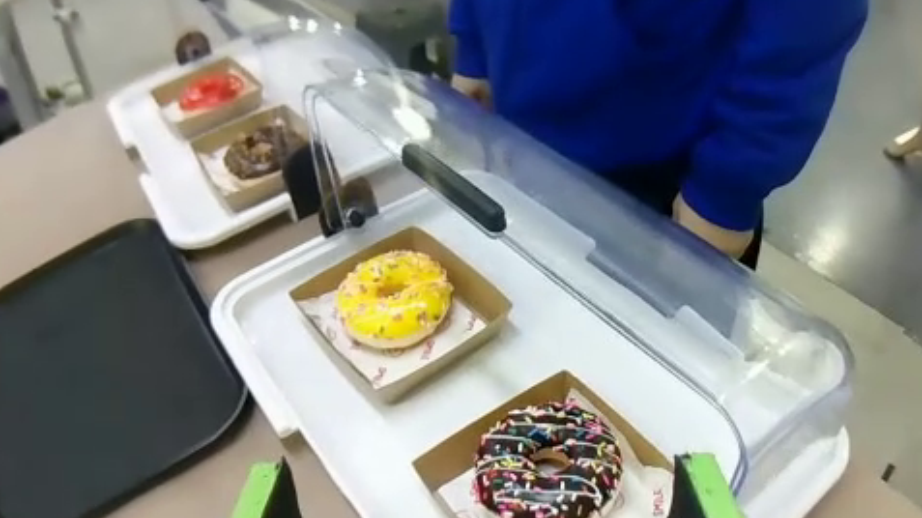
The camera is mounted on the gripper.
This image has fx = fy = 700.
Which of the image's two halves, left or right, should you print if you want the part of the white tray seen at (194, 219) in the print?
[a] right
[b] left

[b] left

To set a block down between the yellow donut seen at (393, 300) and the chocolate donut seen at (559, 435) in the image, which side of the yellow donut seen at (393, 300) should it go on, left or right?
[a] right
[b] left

[a] right

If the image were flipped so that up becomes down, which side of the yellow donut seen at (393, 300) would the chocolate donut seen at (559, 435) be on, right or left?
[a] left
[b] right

[b] right

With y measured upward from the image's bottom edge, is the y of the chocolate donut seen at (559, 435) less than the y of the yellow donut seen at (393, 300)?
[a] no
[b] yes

[b] yes

